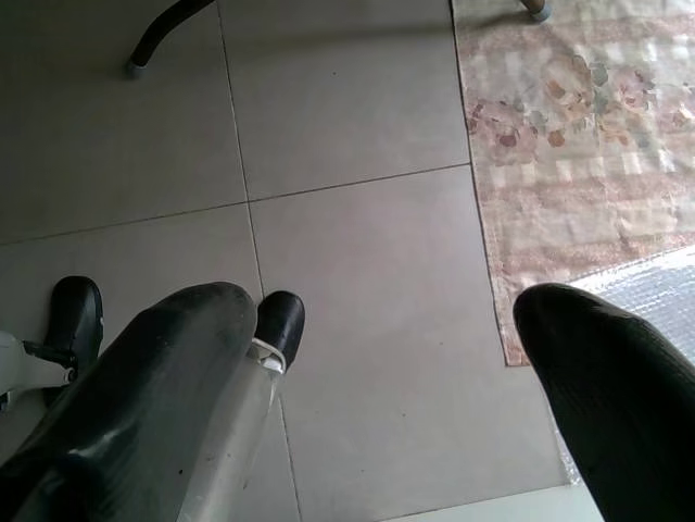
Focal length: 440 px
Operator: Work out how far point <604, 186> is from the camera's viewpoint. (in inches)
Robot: That's 26.5 inches.
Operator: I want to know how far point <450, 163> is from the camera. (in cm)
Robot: It's about 67.2 centimeters away.
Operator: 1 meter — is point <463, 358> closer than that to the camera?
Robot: yes
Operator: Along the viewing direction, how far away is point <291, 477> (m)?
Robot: Depth: 0.643 meters.
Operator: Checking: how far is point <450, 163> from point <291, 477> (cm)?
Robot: I get 52.6 centimeters.
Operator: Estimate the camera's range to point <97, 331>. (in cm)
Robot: Point <97, 331> sits about 64.1 centimeters away.
